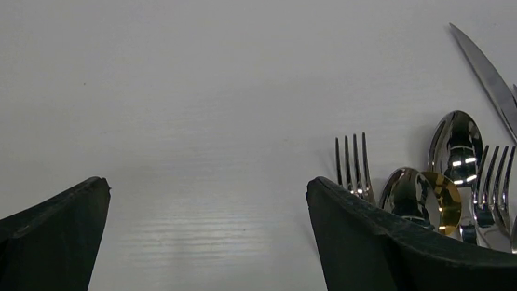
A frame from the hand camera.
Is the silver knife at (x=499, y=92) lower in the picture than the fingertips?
No.
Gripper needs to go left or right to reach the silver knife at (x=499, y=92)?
Right.
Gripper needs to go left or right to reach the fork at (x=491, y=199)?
Right.
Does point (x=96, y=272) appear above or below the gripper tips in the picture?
Below.
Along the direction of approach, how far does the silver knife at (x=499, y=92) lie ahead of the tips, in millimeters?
125 mm.
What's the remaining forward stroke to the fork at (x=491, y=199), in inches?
1.8 in.
